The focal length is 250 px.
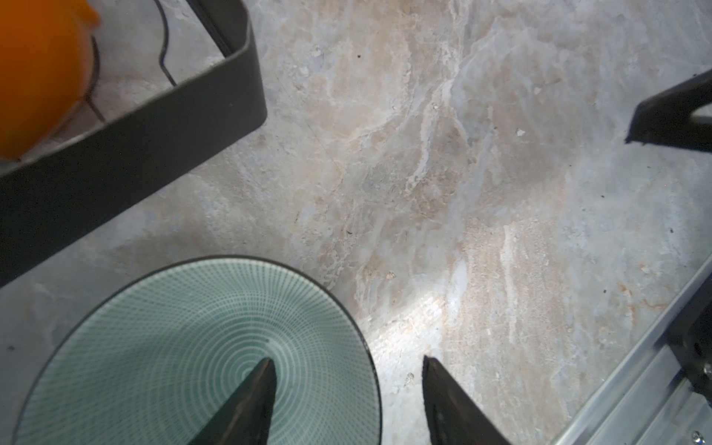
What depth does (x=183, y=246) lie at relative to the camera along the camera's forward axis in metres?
0.134

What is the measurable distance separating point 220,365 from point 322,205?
94 millimetres

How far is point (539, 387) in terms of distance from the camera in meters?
0.170

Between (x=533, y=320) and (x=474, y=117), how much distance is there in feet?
0.468

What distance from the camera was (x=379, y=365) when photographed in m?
0.149

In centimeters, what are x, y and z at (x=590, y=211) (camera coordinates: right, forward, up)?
(19.0, 19.7, 1.1)

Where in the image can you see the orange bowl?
[34,73]

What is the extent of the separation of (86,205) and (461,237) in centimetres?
19.3

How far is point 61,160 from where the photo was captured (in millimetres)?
72

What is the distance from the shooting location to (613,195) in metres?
0.203

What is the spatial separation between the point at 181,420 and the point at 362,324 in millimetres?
96

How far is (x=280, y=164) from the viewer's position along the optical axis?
0.150m

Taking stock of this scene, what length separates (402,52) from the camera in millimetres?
176

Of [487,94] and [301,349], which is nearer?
[301,349]

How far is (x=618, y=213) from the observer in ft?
0.663

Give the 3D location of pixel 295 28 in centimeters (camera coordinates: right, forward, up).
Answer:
(-3.6, 16.1, 12.0)

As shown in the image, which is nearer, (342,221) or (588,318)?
(342,221)

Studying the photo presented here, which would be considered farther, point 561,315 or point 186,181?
point 561,315
